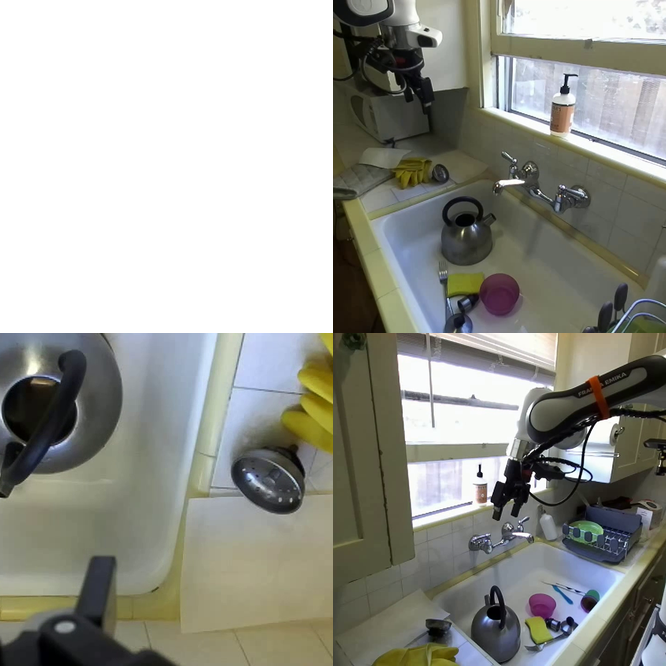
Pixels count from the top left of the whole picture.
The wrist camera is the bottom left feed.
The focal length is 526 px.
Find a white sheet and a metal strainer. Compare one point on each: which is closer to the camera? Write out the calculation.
White sheet: pixel (281, 570), depth: about 63.9 cm
Metal strainer: pixel (267, 484), depth: about 54.0 cm
Comparison: 54.0 < 63.9
Closer: metal strainer
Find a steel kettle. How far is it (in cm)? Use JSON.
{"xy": [1, 362], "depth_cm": 53.8}
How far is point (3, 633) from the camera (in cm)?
58.1
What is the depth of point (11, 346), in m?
0.540
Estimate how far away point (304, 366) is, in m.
0.511
